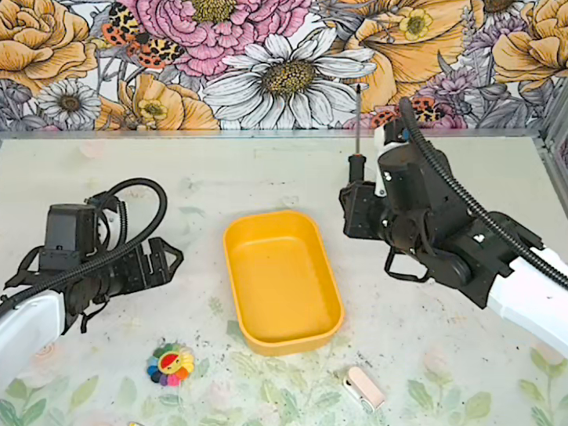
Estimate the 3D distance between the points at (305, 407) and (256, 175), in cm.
46.9
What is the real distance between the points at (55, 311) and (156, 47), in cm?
62.7
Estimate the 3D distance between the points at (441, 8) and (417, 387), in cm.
64.3
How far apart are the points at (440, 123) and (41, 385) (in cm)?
92.7
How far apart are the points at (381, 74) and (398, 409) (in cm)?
62.2
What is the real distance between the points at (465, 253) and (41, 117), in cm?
97.1
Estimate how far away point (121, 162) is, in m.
1.217
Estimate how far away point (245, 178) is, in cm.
116.2
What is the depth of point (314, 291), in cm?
98.9
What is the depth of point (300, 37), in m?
1.098
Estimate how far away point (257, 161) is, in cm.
121.0
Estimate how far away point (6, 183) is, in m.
1.164
